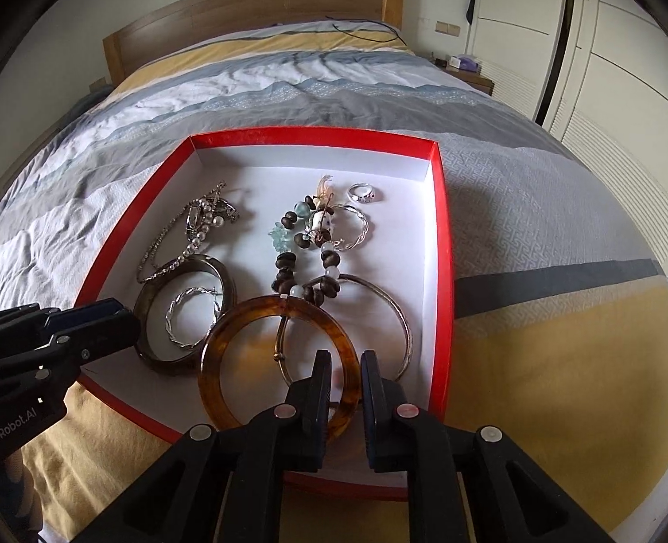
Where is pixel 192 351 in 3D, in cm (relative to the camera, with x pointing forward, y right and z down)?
(12.5, -7.4, 4.0)

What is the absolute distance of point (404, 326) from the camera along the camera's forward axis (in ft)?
0.443

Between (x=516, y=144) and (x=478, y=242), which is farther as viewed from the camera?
(x=516, y=144)

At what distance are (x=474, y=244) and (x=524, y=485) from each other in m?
0.146

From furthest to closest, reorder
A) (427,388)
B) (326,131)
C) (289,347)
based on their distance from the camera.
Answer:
(326,131), (289,347), (427,388)

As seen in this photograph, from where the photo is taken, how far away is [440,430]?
0.211 feet

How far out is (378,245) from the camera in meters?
0.166

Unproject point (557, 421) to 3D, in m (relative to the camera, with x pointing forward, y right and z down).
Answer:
(0.090, 0.116, 0.076)

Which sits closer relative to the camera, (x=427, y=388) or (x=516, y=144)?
(x=427, y=388)

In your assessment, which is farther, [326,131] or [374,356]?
[326,131]

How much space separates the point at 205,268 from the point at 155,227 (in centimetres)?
6.9

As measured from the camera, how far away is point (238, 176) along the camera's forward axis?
208mm

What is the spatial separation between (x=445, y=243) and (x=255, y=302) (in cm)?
9.4

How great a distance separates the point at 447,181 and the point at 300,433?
203 millimetres

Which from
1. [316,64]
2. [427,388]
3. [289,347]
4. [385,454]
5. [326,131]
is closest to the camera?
[385,454]

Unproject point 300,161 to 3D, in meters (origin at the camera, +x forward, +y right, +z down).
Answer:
(0.204, -0.027, -0.088)

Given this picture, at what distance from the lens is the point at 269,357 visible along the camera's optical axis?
0.420 feet

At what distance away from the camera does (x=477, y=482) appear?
0.048m

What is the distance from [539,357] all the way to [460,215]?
11.0cm

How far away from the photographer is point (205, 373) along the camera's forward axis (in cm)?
11.2

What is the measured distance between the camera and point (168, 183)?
0.183m

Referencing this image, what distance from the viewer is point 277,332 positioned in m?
0.135

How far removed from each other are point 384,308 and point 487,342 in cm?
5.8
